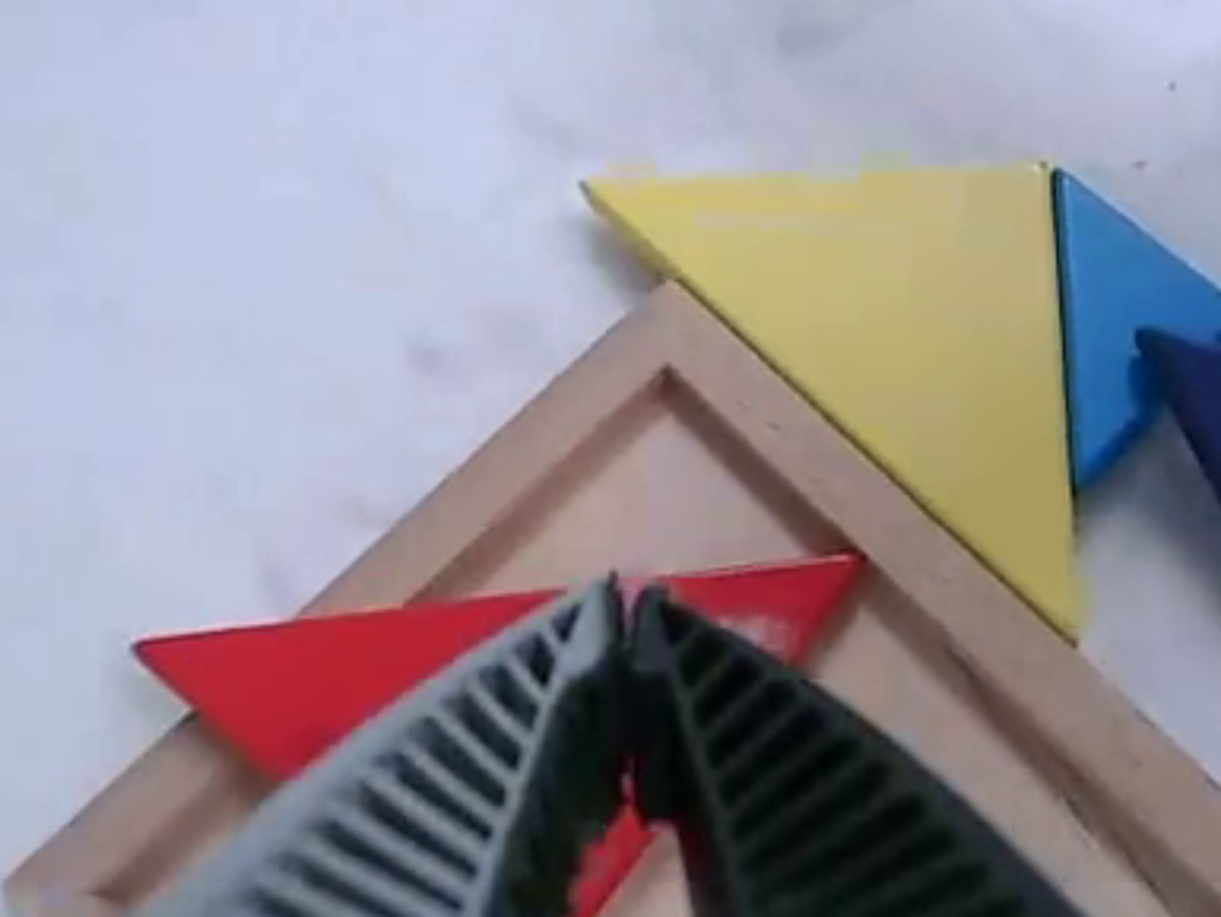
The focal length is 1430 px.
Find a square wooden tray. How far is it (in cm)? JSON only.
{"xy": [1041, 740], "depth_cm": 17.6}
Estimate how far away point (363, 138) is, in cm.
22.3
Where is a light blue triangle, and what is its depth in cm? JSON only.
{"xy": [1127, 296], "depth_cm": 18.6}
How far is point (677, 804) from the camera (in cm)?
11.1
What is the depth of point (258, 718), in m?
0.183
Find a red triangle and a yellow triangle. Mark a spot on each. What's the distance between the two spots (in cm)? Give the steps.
Red triangle: at (312, 680), depth ~ 18.3 cm
Yellow triangle: at (914, 328), depth ~ 18.9 cm
Offset across the image ~ 9.0 cm
Depth offset = 18.9 - 18.3 = 0.6 cm
Straight-line distance = sqrt(offset across the image**2 + depth offset**2) = sqrt(9.0**2 + 0.6**2) = 9.0 cm
